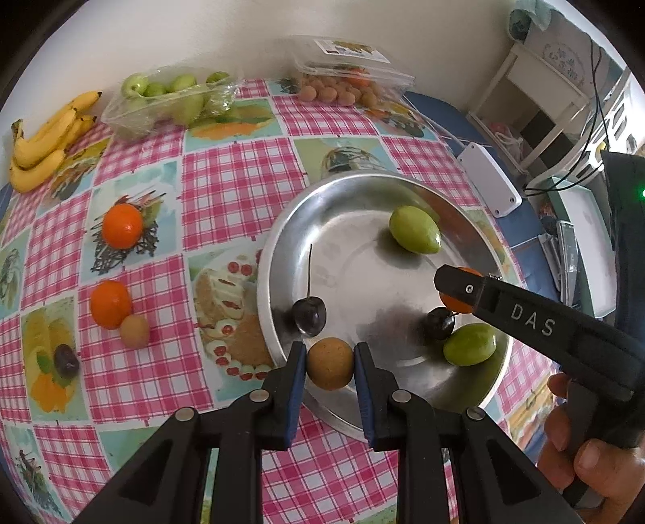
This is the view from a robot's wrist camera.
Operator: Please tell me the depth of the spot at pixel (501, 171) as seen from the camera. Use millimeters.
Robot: 268 mm.
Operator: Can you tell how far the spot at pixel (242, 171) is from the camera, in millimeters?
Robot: 217 mm.
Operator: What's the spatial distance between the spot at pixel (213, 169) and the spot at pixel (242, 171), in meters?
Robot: 0.03 m.
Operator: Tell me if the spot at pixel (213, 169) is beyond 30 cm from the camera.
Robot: No.
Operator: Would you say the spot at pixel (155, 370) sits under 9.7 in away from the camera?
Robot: Yes.
